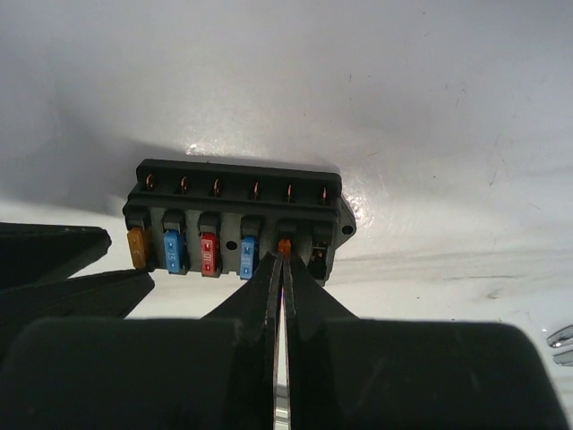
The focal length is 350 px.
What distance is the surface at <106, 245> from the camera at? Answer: Somewhere near 0.176 metres.
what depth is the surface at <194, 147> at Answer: 0.161 metres or so.
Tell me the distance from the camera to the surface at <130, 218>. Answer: Looks like 0.149 metres.
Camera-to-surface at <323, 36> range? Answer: Its depth is about 0.132 metres.
